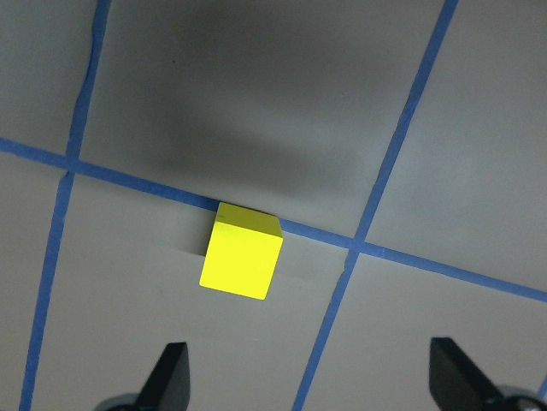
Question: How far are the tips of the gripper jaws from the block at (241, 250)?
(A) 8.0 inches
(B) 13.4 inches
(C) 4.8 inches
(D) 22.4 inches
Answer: C

